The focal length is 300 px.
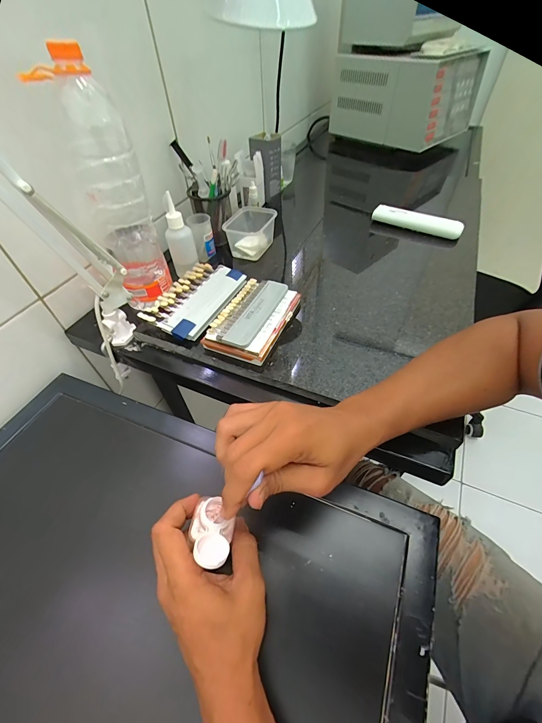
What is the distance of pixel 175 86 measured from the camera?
0.599 m

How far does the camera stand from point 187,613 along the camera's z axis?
0.777 feet

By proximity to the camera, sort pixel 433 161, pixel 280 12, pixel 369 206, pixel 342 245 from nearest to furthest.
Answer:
pixel 280 12
pixel 433 161
pixel 369 206
pixel 342 245

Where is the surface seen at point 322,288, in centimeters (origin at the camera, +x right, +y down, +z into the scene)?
(8.9, -12.4, 52.0)

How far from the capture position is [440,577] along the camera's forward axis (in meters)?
0.423

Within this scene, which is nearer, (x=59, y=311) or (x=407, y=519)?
(x=407, y=519)

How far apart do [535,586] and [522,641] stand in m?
0.087

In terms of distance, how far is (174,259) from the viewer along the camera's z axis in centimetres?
56.6

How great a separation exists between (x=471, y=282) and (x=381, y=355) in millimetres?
259

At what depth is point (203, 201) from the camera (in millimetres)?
614

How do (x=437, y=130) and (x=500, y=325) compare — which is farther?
(x=437, y=130)

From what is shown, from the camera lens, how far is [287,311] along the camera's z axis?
0.464m

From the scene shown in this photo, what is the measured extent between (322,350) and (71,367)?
0.449 meters

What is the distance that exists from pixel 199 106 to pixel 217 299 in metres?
0.482

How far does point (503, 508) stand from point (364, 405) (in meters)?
1.100

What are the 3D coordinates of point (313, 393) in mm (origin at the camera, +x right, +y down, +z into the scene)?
(56, 42, 383)

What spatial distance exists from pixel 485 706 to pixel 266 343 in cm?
52.9

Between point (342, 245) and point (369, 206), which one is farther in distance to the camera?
point (342, 245)

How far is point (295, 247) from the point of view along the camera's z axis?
159.0 centimetres

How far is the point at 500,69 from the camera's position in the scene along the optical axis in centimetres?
111.2

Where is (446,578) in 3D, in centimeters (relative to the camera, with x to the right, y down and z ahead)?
(25.4, 31.3, 41.9)

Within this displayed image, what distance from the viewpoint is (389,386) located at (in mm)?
309

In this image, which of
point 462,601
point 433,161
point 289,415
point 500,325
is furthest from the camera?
point 433,161
